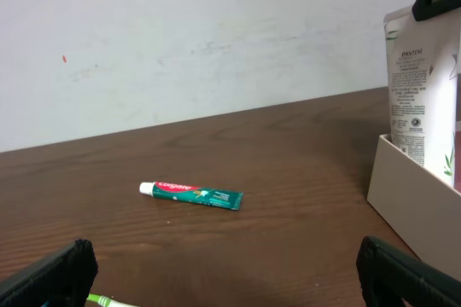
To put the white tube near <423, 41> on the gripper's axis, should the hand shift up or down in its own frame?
up

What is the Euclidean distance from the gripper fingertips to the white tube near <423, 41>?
25.4 cm

